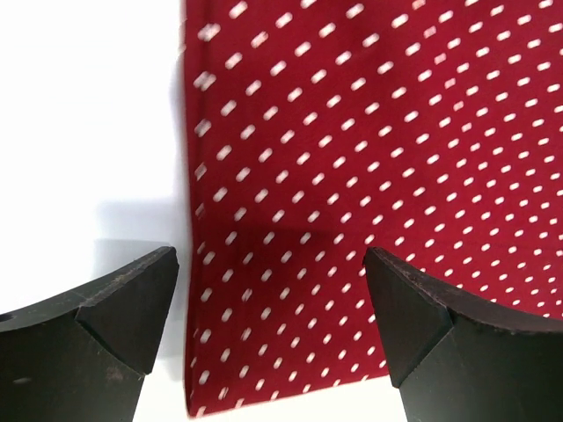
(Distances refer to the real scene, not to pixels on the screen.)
[request] How far do you reckon point (499, 137) is from point (383, 54)?
[reply] 8.2 cm
[request] Which is the more distant of point (383, 54) and point (410, 219)?
[reply] Point (410, 219)
[request] Tell me the distance between the camera and point (219, 58).
[reply] 13.2 cm
[request] What's the camera depth reading for point (499, 137)?
[reply] 18.0 cm
[request] Depth check: which is nearer the camera, point (37, 70) or point (298, 130)?
[reply] Point (37, 70)
